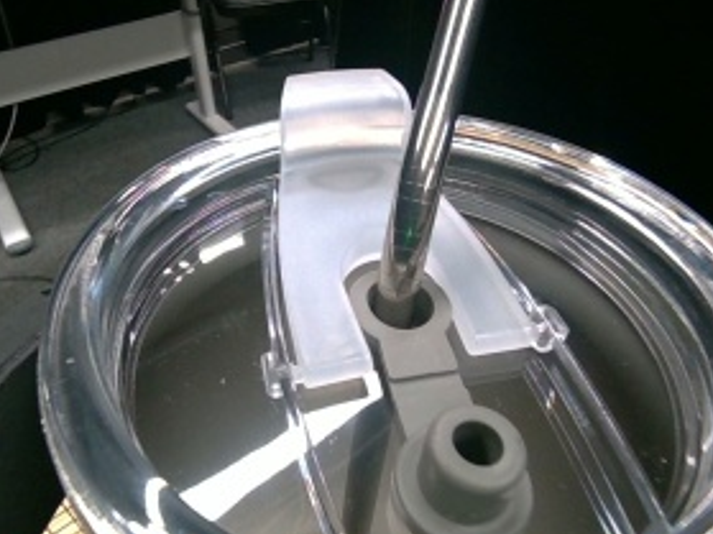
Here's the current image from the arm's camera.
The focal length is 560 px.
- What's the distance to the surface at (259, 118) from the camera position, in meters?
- The range from the camera to the surface at (259, 118) is 2.050 meters.
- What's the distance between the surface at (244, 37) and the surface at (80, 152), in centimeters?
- The surface at (80, 152) lies at a distance from the surface at (244, 37) of about 89.9 centimeters.
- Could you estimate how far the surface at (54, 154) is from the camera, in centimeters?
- Looking through the camera, the surface at (54, 154) is about 184.6 centimeters away.
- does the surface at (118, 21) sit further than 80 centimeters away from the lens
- Yep
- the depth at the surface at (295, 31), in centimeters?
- The surface at (295, 31) lies at roughly 248.6 centimeters from the camera.
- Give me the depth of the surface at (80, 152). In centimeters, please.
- Seen from the camera, the surface at (80, 152) lies at a depth of 186.9 centimeters.
